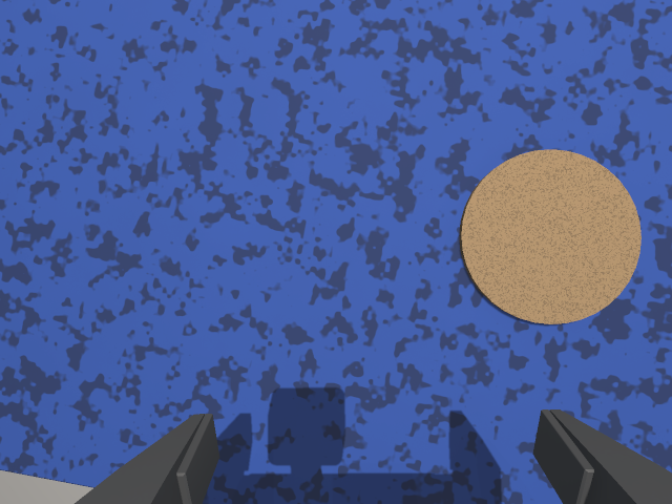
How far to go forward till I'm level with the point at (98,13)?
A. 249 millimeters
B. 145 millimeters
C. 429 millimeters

B

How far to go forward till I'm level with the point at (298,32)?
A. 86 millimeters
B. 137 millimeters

B

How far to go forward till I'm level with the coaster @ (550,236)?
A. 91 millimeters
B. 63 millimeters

A

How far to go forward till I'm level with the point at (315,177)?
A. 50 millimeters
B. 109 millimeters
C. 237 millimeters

B

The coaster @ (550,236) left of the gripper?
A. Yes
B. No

B

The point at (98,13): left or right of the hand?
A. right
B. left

B

